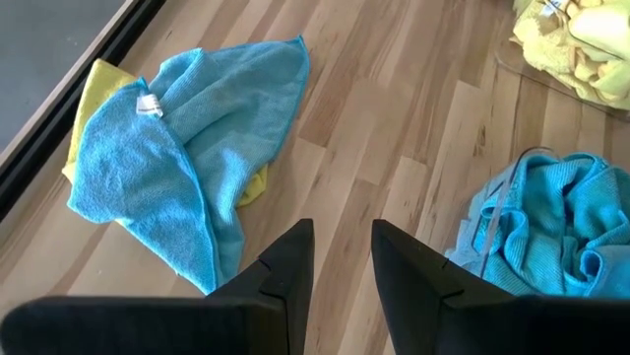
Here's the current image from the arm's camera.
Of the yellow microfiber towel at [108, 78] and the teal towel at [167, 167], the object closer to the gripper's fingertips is the teal towel.
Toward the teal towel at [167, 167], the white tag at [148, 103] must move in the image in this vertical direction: down.
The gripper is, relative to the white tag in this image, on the right.
